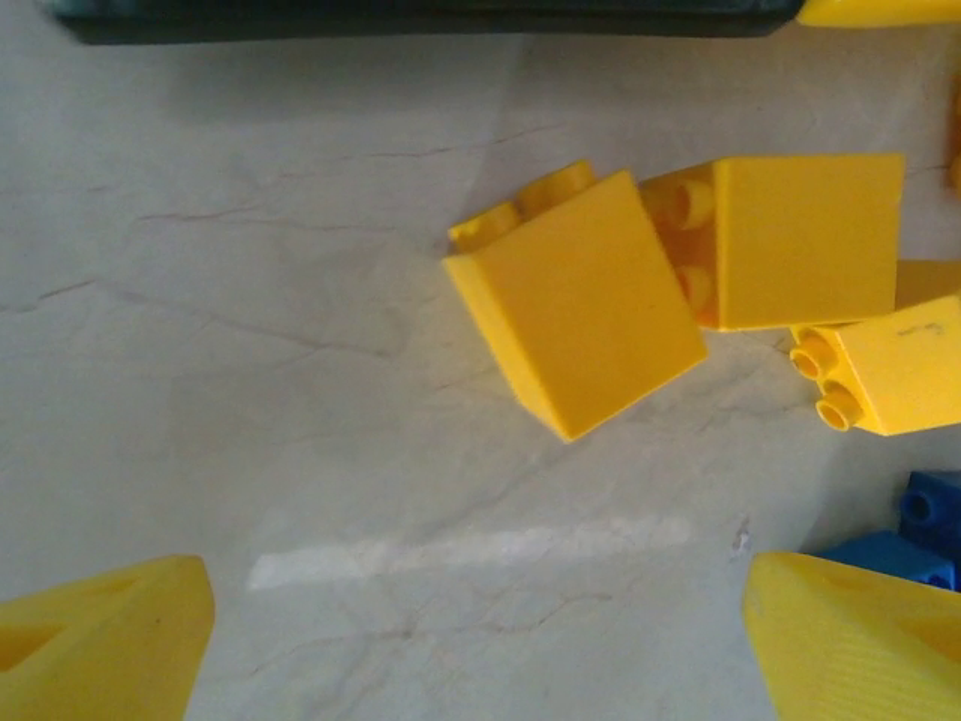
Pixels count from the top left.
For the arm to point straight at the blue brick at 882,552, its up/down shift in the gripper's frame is 4 centimetres down.
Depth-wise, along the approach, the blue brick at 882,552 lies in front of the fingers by 4 centimetres.
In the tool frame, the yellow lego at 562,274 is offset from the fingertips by 1 centimetre right, 4 centimetres up and 3 centimetres forward.
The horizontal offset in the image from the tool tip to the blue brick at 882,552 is 10 centimetres right.
